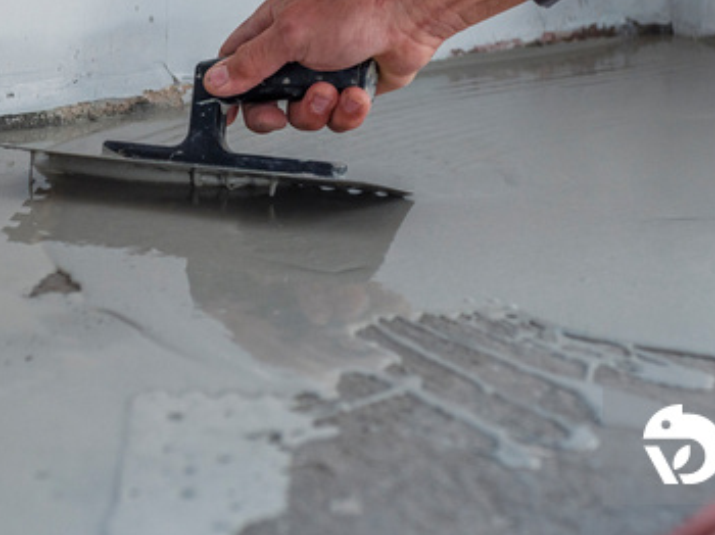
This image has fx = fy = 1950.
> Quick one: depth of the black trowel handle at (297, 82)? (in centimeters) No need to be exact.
about 133 cm
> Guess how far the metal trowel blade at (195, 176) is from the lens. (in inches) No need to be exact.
about 56 in
